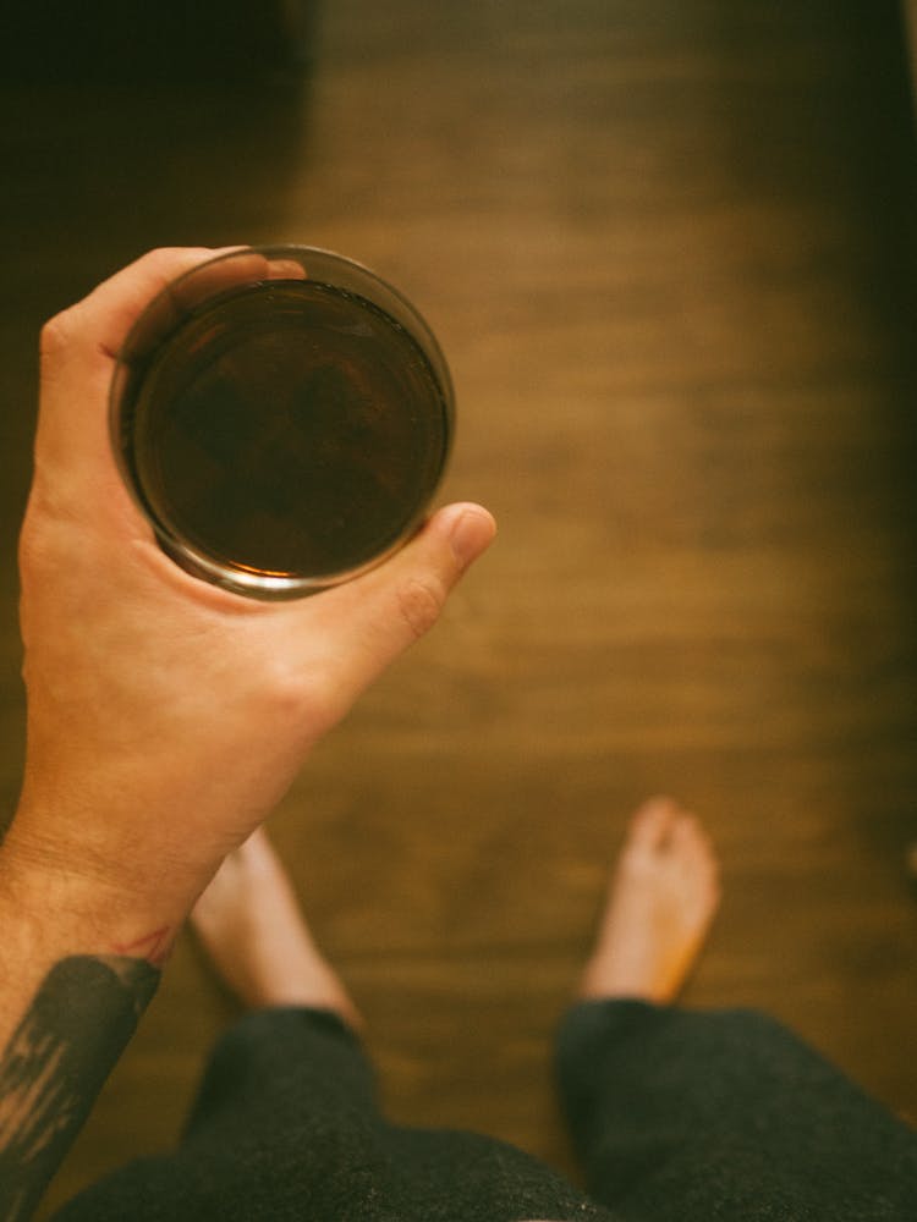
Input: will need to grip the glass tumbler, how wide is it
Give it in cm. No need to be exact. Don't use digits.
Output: eight centimetres
